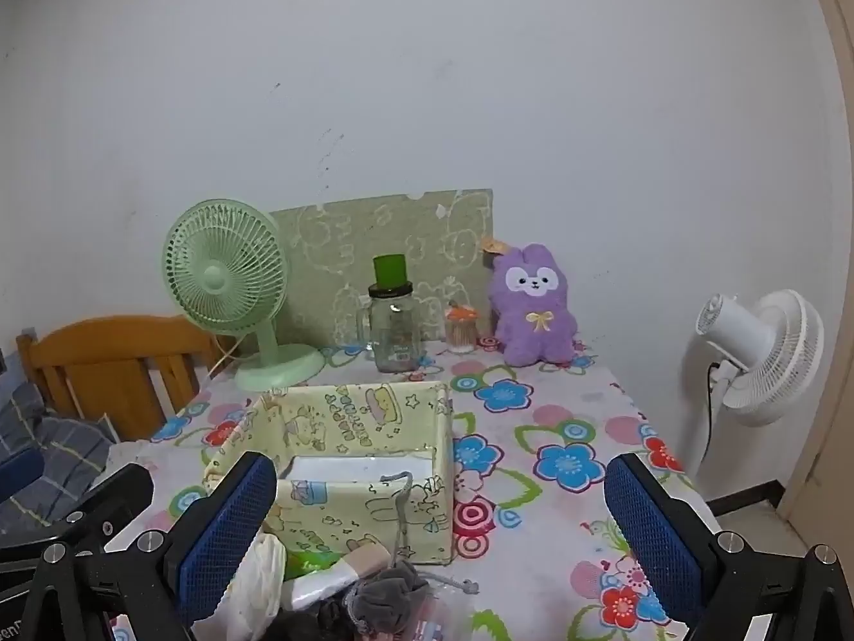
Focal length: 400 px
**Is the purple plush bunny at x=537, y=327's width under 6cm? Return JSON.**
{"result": false}

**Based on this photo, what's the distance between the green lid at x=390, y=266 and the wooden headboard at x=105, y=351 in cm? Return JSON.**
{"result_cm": 82.6}

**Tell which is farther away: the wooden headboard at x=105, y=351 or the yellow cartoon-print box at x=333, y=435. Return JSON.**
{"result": "wooden headboard"}

